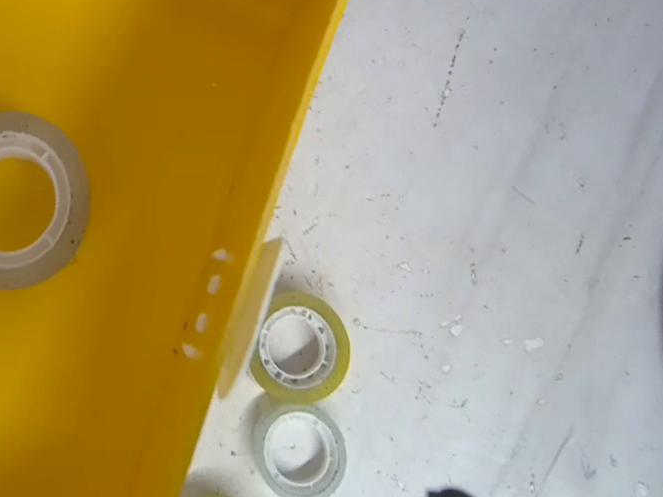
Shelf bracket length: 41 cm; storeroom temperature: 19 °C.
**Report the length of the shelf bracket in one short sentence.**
The shelf bracket is 41 cm long.

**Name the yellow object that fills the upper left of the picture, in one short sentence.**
It is a yellow bin or tray.

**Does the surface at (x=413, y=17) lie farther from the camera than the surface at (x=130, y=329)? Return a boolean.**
True

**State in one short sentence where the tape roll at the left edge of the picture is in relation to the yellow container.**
The tape roll is inside the yellow container.

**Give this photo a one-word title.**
Tape

